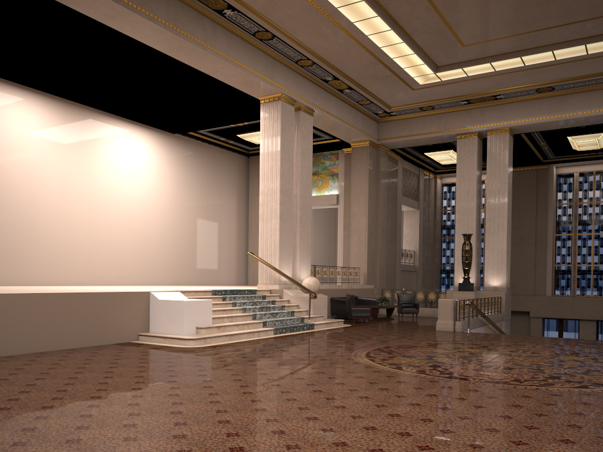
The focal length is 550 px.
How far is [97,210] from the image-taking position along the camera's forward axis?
55.5 feet

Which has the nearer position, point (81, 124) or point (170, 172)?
point (81, 124)

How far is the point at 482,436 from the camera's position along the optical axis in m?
4.24

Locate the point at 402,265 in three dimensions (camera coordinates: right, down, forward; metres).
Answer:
(4.31, 1.69, 23.42)

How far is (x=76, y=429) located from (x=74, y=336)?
5473 millimetres

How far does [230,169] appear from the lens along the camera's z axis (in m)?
22.5

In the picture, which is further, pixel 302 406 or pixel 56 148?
pixel 56 148

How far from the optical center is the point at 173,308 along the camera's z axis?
1047 cm

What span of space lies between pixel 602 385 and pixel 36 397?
6.50 metres

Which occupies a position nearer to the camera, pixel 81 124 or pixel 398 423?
pixel 398 423

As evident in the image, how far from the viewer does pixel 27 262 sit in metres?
14.8

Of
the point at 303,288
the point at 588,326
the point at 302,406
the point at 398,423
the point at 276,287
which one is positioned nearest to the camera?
the point at 398,423

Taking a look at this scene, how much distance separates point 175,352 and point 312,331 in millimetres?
4682

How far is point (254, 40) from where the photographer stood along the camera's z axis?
14322 mm

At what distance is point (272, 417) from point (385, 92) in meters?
15.0

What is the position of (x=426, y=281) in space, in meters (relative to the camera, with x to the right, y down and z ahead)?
(5.84, 2.60, 25.48)

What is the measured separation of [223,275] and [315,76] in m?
8.86

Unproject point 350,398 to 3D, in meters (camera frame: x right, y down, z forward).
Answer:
(0.52, 1.81, 5.57)

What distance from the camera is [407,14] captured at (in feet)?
43.9

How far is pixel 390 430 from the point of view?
4381 mm

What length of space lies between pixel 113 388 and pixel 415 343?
6.69m

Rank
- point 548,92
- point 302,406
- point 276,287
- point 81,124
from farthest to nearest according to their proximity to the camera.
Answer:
point 548,92, point 81,124, point 276,287, point 302,406

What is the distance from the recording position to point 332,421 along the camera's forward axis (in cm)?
465
